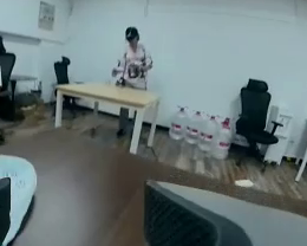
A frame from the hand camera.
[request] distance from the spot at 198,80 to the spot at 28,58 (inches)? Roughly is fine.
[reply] 124 in
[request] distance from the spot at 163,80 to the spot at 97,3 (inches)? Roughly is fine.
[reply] 85 in
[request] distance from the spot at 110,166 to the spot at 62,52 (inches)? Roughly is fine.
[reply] 155 in
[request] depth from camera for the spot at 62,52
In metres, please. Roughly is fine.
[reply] 3.50 m
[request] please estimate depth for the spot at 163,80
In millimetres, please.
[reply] 3307 mm
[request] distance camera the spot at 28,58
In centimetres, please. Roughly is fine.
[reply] 265 cm
